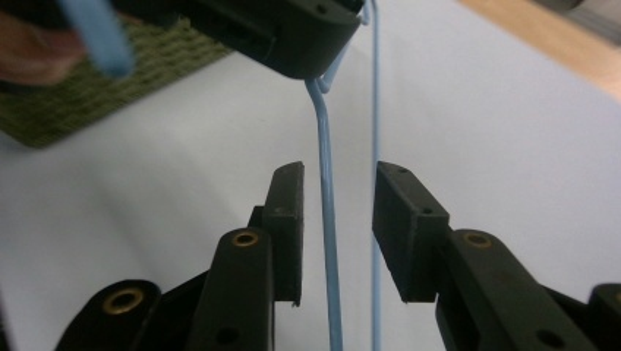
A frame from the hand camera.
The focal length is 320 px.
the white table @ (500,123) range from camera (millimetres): 283
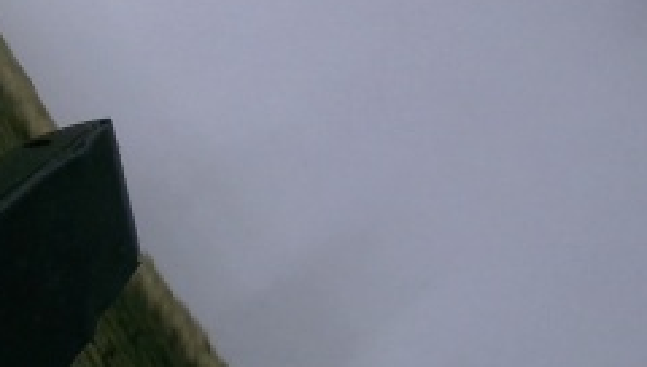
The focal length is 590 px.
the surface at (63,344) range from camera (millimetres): 77
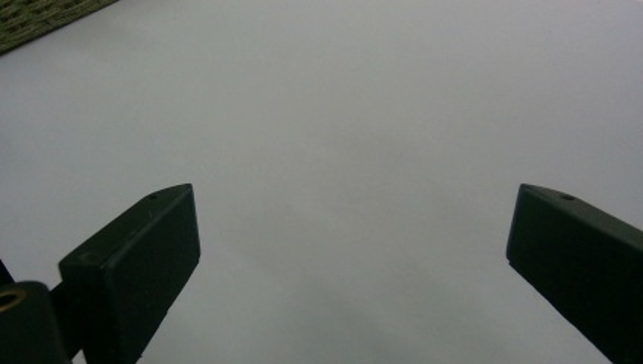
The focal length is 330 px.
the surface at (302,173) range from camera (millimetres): 226
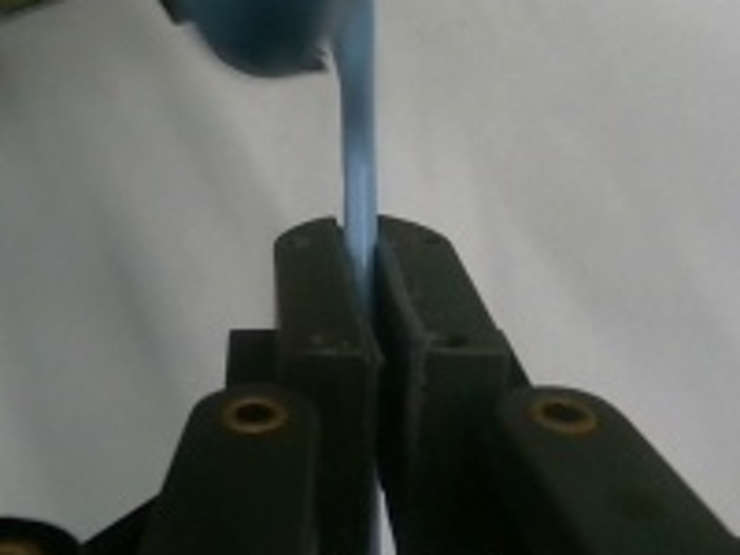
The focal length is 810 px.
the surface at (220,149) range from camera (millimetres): 297
